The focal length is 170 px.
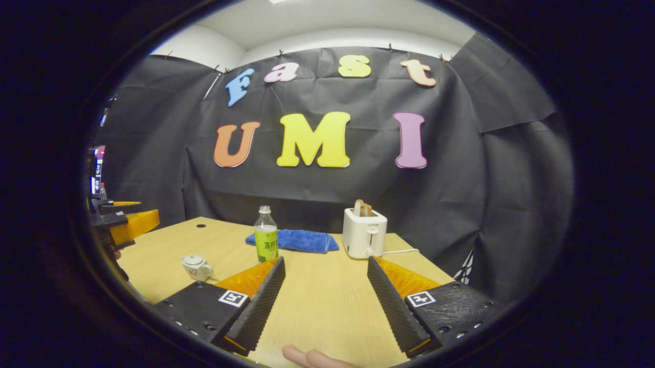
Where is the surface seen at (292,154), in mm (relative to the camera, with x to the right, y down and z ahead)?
(-179, -190, 783)

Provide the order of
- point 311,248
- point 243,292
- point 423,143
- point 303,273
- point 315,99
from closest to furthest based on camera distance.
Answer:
point 243,292
point 303,273
point 311,248
point 423,143
point 315,99

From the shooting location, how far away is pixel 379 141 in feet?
2.281

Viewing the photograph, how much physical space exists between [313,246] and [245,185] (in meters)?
0.524

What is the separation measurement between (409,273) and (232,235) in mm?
753

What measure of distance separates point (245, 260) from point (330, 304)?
317mm

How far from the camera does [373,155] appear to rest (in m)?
0.700

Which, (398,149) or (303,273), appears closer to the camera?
(303,273)

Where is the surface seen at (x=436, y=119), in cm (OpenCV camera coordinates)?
(54.1, -38.9, 62.7)

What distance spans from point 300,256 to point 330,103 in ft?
2.712

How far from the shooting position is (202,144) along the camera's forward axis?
880mm

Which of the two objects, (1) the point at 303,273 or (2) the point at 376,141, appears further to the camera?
(2) the point at 376,141

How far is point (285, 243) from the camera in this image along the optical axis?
0.576 meters

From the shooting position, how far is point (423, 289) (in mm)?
75

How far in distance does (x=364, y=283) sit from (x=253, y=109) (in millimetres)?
1128

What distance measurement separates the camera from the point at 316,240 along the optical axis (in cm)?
60.8

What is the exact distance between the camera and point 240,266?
15.59 inches

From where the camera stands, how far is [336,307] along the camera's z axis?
260 millimetres

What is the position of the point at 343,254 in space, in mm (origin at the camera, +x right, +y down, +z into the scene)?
(50, 272, 545)

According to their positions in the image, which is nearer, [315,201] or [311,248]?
[311,248]

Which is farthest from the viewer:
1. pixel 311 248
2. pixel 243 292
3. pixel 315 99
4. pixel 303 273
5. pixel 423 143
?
pixel 315 99

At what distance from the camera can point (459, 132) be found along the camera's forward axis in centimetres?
59.2

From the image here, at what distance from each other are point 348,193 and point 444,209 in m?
0.469
